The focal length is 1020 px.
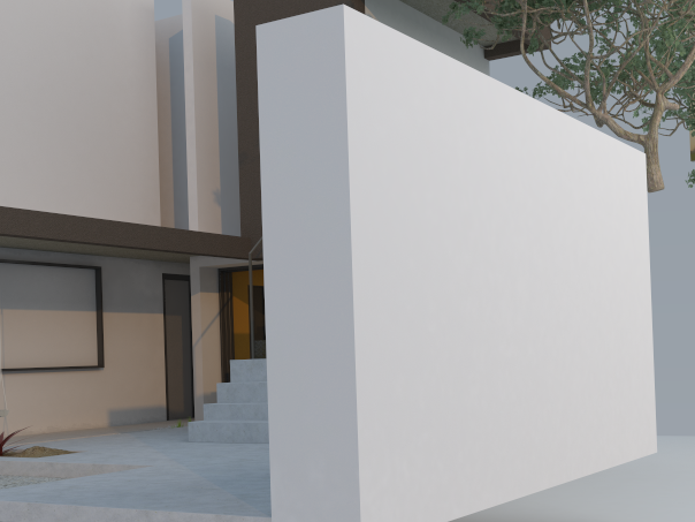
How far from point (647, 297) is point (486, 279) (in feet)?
9.22

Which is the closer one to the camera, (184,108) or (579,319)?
(579,319)

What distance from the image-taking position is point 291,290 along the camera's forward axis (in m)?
4.59

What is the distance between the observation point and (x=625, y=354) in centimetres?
727

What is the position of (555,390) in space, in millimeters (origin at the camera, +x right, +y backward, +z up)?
(1280, -6154, -793)

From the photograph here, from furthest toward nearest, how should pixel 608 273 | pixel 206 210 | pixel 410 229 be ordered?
1. pixel 206 210
2. pixel 608 273
3. pixel 410 229

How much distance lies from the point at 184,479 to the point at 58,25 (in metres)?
8.47

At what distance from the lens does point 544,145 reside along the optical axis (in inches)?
247

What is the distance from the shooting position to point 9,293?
39.8 feet

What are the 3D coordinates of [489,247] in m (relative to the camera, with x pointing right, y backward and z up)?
(0.78, -5.54, 0.08)

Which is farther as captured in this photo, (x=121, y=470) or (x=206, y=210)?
(x=206, y=210)

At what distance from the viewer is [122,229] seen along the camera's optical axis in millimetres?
11017

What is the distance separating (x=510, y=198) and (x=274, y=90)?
1722 mm

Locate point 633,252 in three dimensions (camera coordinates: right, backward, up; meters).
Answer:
(2.16, -7.57, 0.06)

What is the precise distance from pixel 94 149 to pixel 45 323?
2.40 metres

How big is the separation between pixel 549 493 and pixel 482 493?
17.2ft

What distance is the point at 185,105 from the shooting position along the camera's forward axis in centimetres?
1391

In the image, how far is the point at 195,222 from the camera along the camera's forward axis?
45.0ft

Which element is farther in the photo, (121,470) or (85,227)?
(85,227)

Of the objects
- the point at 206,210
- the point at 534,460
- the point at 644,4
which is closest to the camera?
the point at 534,460

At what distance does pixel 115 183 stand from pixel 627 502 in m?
7.85

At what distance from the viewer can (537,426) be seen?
232 inches

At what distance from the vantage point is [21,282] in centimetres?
1226
